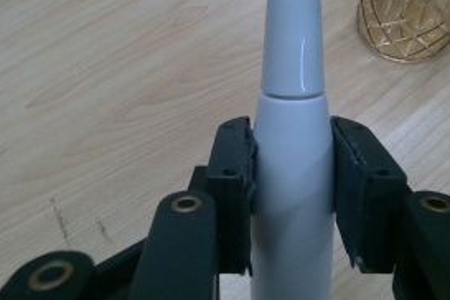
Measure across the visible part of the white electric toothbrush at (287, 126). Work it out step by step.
Real size: about 2.0 cm
Opposite edges: (254, 126), (330, 126)
Size in pixels = 330 - 254 = 76 px
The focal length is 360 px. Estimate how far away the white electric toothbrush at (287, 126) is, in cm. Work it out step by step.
Depth = focal length * real size / size in pixels = 360 * 2.0 / 76 = 9.5 cm
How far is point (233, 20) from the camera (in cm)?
28.6
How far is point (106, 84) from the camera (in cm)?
26.6
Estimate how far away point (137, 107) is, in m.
0.254
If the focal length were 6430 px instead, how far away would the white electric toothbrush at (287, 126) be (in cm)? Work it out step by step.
Depth = focal length * real size / size in pixels = 6430 * 2.0 / 76 = 169.2 cm
